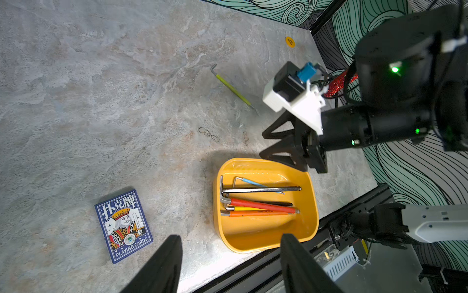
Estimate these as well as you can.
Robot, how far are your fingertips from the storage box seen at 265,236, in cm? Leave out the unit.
30.1
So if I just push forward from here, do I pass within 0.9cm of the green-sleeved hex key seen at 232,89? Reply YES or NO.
NO
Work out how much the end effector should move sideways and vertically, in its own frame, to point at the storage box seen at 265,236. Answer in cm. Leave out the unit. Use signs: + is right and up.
[7.6, -23.2]
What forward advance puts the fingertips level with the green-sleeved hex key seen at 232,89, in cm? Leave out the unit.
42.7
